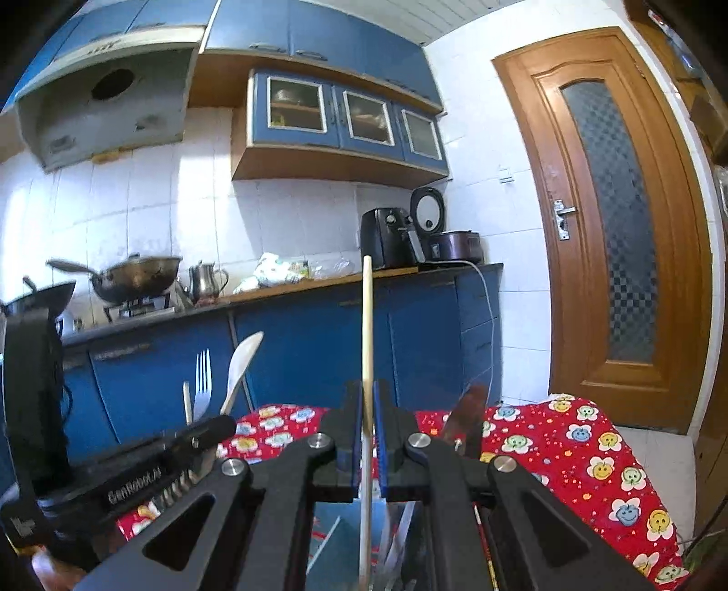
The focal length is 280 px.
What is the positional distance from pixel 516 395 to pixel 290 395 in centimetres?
122.5

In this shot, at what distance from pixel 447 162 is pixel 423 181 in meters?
0.187

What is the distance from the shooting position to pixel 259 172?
101.2cm

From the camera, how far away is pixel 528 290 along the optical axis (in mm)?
1194

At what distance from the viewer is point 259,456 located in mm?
320

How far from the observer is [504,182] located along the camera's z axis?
115.4 centimetres

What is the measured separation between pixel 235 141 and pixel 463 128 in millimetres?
1183

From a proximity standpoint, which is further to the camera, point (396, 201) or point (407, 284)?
point (396, 201)

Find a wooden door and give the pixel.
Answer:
[609, 227]

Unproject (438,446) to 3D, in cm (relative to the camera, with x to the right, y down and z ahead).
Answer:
(2.2, 3.9, 7.6)

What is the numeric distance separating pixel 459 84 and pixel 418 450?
182.2cm

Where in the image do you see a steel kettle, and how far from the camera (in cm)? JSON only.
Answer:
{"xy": [204, 278], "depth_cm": 89.1}

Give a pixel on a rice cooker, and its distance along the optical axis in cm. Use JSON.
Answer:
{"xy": [454, 244], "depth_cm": 123.2}

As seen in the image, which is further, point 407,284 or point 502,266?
point 502,266

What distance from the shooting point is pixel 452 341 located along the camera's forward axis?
3.568 feet

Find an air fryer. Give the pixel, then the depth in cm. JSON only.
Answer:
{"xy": [386, 242], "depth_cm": 111.0}

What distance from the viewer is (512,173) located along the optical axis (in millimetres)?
1106

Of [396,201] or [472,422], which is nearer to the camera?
[472,422]

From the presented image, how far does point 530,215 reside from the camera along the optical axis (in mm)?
1097

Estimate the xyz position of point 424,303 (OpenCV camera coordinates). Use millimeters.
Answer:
(211, -43, 978)

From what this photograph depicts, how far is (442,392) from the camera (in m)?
1.077

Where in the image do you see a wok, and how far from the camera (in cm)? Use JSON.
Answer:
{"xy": [136, 274], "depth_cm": 56.0}

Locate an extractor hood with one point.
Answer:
[109,105]
